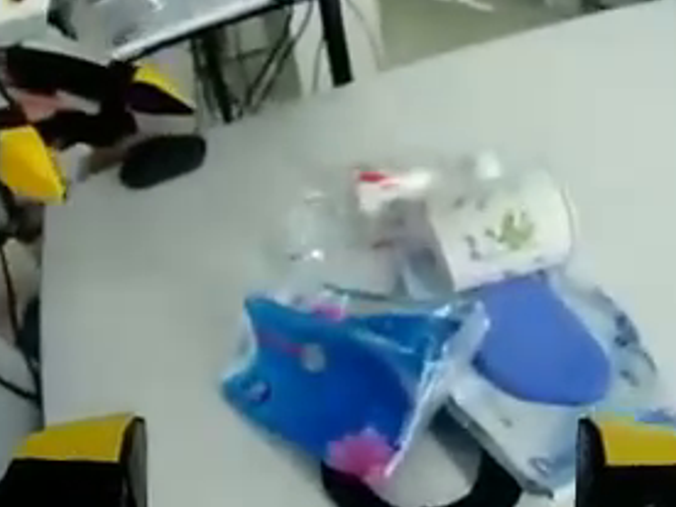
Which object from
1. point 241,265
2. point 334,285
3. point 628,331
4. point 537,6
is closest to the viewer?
point 628,331

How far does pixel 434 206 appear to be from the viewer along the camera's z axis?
31.6cm

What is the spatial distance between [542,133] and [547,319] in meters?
0.26

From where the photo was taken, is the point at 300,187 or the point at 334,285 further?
the point at 300,187

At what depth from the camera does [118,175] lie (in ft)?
1.69

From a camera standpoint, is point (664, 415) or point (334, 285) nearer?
point (664, 415)

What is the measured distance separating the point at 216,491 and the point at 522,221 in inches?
9.05

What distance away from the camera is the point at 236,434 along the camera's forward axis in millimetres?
285

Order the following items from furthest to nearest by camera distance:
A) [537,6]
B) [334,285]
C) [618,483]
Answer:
[537,6] > [334,285] > [618,483]

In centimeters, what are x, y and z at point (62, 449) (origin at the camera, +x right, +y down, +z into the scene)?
(-5.5, 4.1, 8.8)

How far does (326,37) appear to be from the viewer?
738 mm

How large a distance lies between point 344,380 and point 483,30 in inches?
122.71

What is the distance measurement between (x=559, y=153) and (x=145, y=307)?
38.7 centimetres

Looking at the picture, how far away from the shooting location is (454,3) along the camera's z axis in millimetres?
3423

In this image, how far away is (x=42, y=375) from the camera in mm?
332

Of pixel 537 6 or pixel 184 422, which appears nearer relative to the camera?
pixel 184 422

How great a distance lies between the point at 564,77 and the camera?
57.4cm

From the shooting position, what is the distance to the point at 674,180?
39.1 centimetres

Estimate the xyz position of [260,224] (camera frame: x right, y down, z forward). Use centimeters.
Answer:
(-6.5, -2.5, 43.7)

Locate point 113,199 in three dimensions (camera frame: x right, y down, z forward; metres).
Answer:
(-0.233, -0.051, 0.503)

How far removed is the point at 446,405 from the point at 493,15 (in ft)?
11.18

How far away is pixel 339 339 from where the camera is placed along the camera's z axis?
0.27 m

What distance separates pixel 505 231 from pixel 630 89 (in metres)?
0.40
